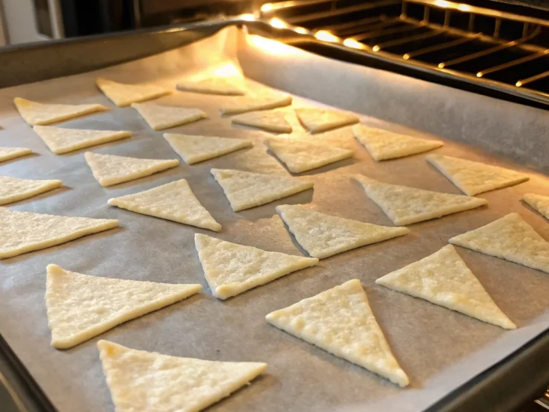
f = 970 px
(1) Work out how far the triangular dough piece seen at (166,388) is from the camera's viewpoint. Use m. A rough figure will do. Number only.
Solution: 0.41
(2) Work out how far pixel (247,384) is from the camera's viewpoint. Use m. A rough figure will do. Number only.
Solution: 0.41
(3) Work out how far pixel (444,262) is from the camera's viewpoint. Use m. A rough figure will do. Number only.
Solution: 0.49
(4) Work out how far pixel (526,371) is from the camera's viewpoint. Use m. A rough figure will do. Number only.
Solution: 0.39
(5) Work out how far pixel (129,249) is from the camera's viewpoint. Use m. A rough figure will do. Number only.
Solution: 0.52
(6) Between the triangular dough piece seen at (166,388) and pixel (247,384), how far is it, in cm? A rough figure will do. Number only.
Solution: 3
